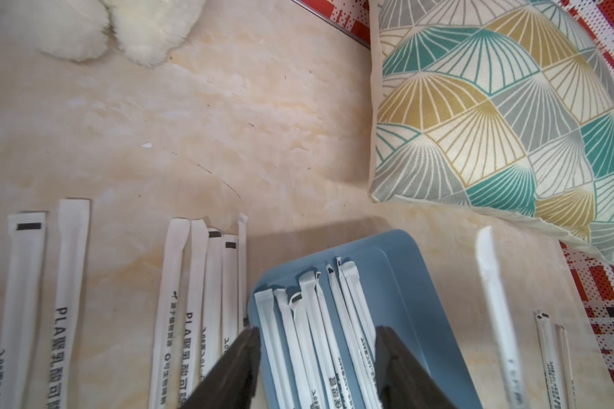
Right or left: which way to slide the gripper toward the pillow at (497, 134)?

right

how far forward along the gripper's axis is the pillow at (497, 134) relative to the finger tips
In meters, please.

0.164 meters

